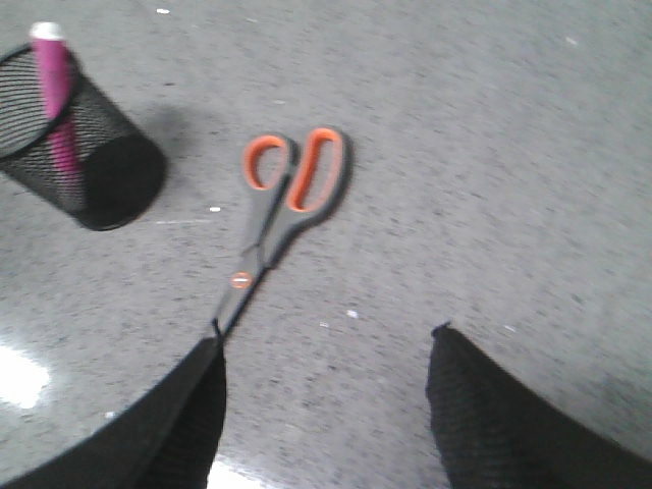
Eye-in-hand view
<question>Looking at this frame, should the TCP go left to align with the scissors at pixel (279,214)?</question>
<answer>yes</answer>
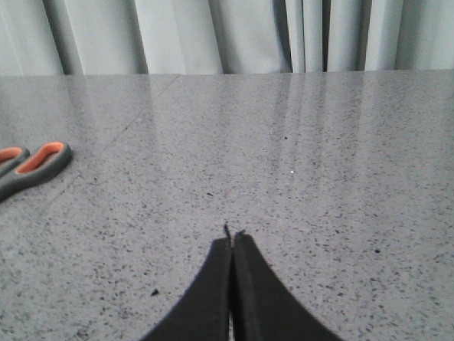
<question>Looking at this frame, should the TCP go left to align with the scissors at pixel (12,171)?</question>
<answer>yes</answer>
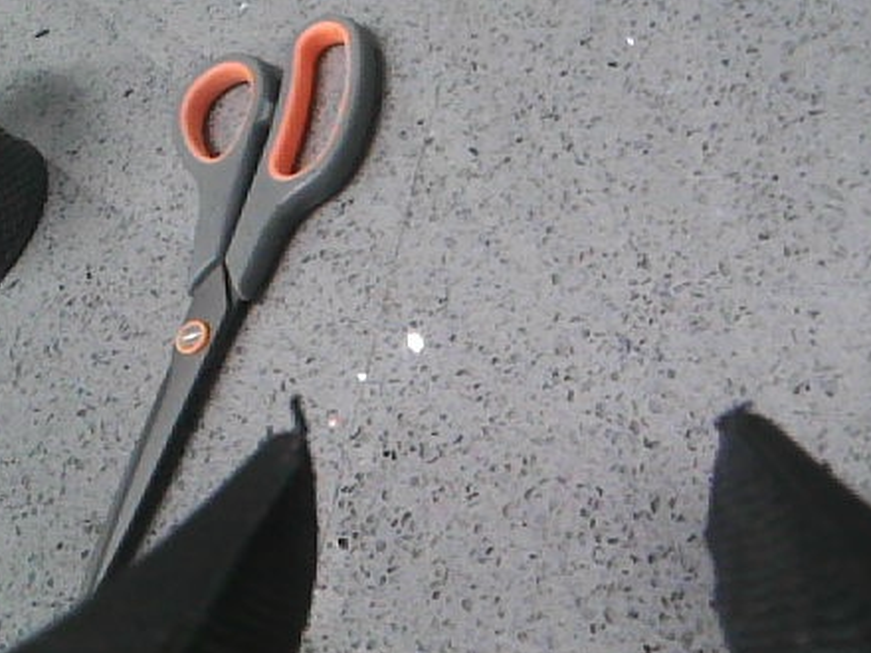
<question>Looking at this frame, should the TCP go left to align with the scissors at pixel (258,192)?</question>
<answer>yes</answer>
